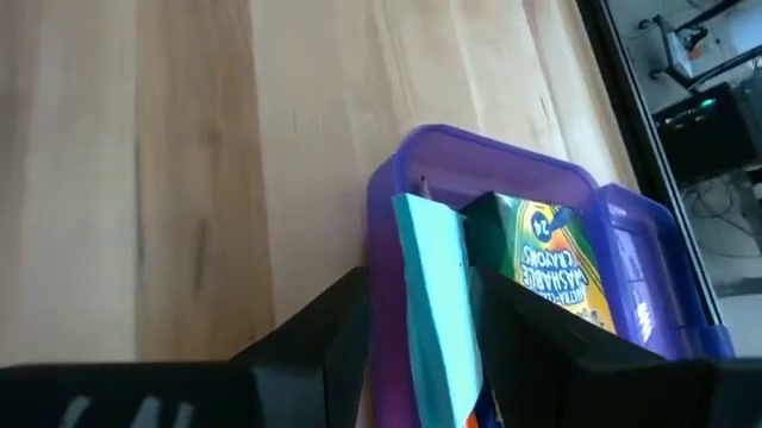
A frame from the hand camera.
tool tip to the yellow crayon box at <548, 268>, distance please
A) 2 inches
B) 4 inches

B) 4 inches

